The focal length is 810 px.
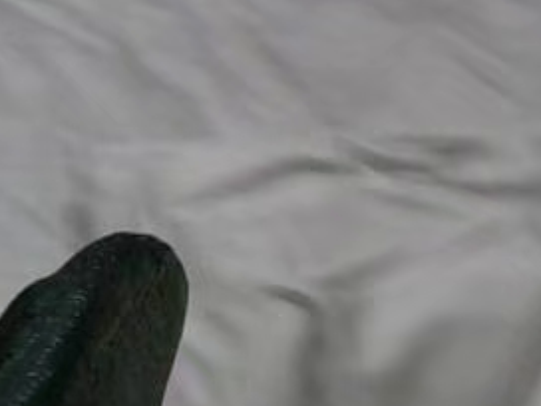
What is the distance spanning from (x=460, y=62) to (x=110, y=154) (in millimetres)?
305

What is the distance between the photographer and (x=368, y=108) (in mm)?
595

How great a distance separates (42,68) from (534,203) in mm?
414

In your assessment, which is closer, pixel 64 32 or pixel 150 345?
pixel 150 345

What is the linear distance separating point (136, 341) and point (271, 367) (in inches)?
11.54

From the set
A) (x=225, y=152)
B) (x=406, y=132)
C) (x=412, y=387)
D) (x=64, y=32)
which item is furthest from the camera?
(x=64, y=32)

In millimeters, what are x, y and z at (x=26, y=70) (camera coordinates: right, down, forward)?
(-192, -105, 675)

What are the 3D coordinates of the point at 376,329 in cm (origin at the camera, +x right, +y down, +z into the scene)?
(5.2, 6.2, 39.0)

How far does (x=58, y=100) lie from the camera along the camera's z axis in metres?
0.635

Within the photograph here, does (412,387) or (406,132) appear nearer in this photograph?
(412,387)

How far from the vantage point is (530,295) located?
0.411m

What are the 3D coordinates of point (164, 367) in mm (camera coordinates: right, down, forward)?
(-12, 20, 99)

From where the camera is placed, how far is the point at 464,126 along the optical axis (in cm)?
56.5

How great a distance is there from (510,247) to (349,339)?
11.2 cm

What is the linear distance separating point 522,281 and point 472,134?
16.7 centimetres

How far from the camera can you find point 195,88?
2.094ft

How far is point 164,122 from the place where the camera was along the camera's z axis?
1.968ft

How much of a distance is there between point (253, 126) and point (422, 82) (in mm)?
139

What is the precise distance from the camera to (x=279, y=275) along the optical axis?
0.399 m

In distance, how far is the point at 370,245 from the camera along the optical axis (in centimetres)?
42.6

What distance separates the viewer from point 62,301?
3.17 inches

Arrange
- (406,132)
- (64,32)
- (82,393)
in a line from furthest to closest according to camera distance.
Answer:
(64,32) > (406,132) > (82,393)

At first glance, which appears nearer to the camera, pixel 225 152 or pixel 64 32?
pixel 225 152
